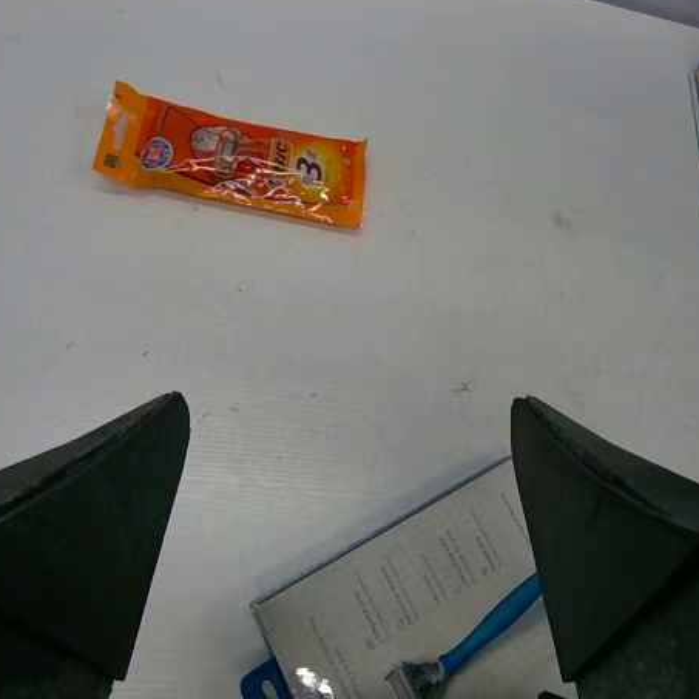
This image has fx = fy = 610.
Q1. Sideways, where's the orange packet at pixel (164, 144) compared to the fingertips?
A1. Left: 5.6 inches.

Q2. If the gripper moves 20 inches in the direction it points, is it still short of the orange packet at pixel (164, 144), or not? Return a boolean.
A2. False

